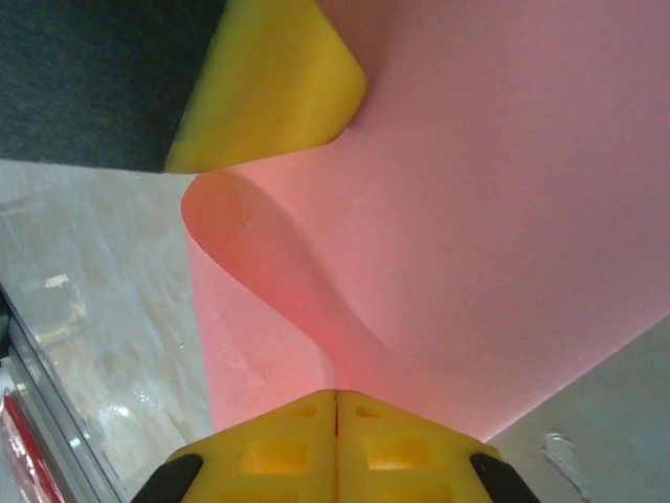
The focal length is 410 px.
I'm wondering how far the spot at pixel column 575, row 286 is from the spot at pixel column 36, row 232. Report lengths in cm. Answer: approximately 25.6 centimeters
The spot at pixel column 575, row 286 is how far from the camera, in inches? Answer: approximately 2.8 inches
